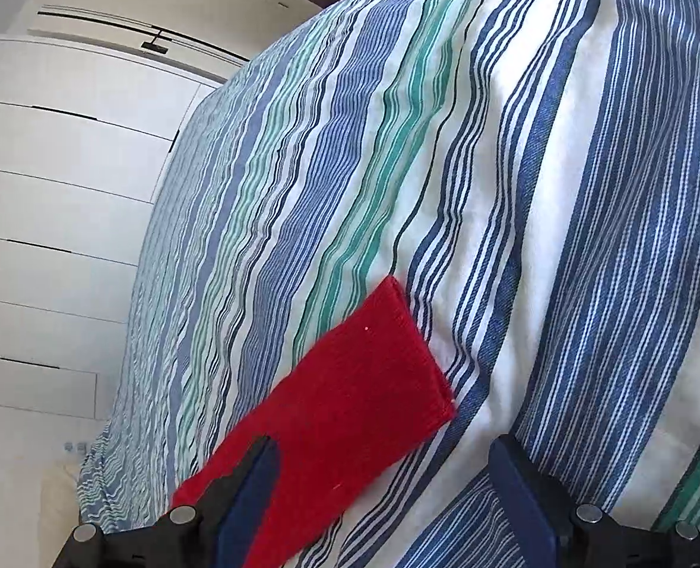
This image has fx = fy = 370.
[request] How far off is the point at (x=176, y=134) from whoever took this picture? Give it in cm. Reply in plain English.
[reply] 186.2 cm from the camera.
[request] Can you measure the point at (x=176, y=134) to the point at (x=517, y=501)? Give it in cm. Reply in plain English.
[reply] Straight line: 229.7 cm.
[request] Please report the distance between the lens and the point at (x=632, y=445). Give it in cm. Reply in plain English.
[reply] I'd estimate 6.9 cm.
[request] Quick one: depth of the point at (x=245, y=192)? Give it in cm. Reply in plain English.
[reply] About 37.1 cm.
